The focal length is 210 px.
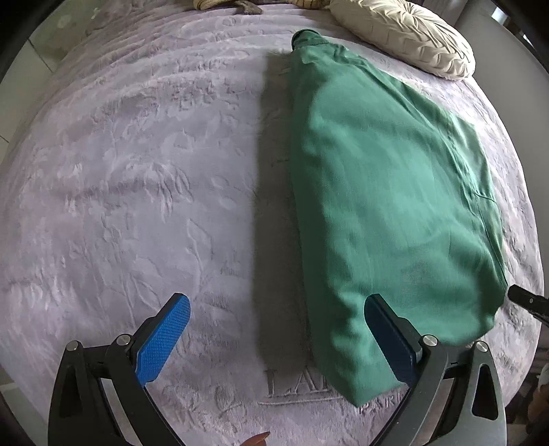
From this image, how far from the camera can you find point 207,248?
0.173 m

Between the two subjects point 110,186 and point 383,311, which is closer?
point 383,311

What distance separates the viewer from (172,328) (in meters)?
0.090

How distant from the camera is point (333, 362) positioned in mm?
117

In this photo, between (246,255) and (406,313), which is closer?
(406,313)

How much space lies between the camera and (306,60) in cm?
17.4

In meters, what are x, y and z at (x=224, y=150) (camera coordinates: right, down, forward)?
(-0.047, -0.080, 0.190)

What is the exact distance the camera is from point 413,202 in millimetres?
141

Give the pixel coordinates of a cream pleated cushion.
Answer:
(405, 33)

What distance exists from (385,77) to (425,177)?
0.428ft

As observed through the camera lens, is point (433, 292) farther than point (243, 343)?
No

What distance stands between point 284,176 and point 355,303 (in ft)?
0.401

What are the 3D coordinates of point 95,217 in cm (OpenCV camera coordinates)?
(-21.5, -1.8, 18.8)

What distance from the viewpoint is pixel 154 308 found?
171 mm

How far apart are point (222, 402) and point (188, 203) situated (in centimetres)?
19.2

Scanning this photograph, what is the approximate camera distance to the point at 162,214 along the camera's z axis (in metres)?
0.180

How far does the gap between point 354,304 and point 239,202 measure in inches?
4.81

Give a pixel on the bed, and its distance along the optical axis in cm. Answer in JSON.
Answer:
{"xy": [137, 171], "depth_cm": 18.9}

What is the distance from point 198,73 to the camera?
8.62 inches
